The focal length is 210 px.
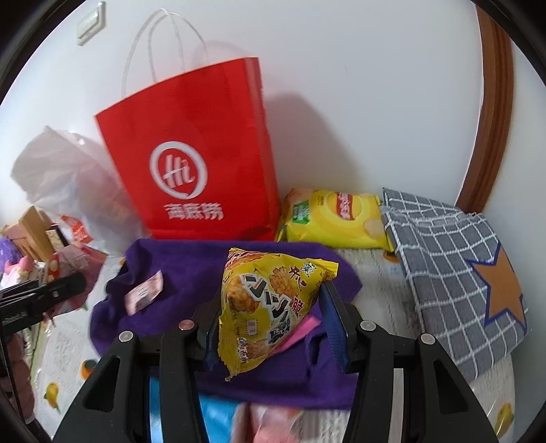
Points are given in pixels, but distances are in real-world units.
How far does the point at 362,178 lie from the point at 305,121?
0.500 feet

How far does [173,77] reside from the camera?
0.149 m

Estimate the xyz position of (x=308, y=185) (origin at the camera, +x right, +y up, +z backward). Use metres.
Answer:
(0.058, 0.086, -0.383)

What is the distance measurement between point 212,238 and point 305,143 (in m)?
0.218

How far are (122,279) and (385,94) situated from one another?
529mm

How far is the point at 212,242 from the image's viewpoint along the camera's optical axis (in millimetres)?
307

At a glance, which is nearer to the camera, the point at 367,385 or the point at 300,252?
the point at 367,385

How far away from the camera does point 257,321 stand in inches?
3.35

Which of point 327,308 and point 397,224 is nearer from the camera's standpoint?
point 327,308

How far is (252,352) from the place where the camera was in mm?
91

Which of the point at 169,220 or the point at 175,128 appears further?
the point at 169,220

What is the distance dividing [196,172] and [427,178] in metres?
0.433

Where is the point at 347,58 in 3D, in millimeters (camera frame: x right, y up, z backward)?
(108, 266, -227)

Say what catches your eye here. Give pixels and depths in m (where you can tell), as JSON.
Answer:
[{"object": "grey checked cloth", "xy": [450, 258], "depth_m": 0.256}, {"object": "purple towel", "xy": [191, 266], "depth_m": 0.313}, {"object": "wall switch", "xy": [89, 23]}, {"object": "yellow chip pack", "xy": [334, 218], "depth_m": 0.311}]

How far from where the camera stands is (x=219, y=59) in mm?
235

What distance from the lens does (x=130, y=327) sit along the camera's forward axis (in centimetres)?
23.3

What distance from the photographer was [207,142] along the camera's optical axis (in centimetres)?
20.5

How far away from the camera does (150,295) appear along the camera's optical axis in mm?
262
